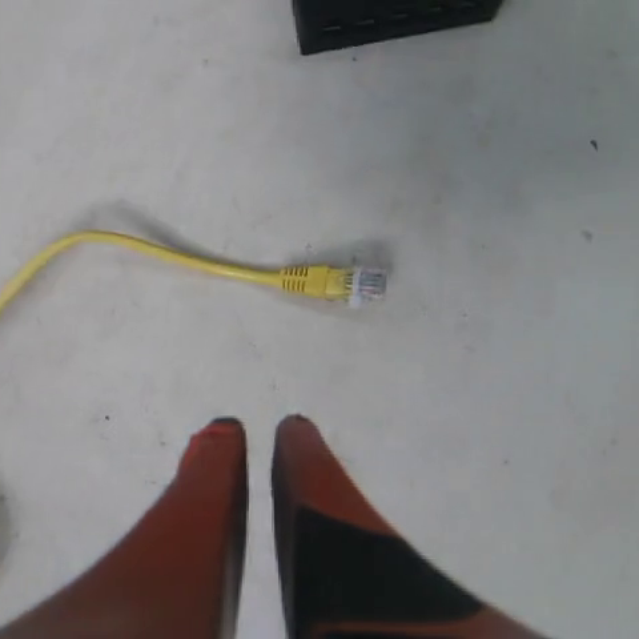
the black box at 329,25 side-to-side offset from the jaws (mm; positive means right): +28
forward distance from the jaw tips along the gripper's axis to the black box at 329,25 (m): 0.182
